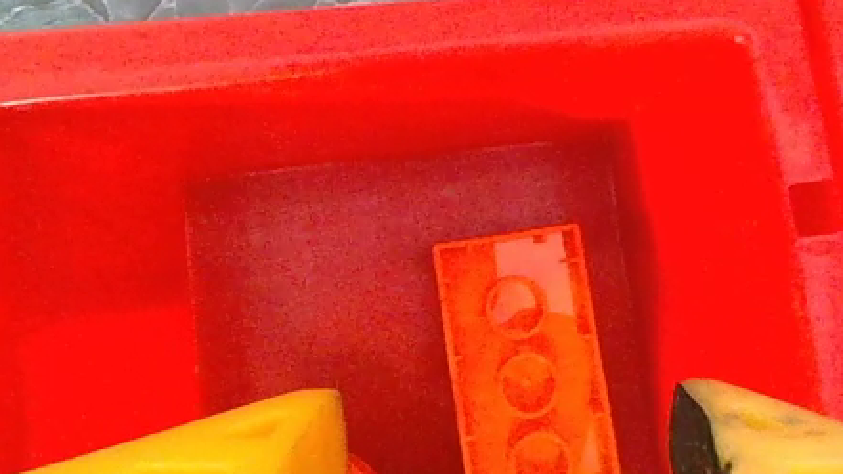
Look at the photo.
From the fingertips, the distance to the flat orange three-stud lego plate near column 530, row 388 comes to 0.064 metres.
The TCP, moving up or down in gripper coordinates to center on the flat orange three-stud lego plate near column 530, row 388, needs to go 0.041 metres down.
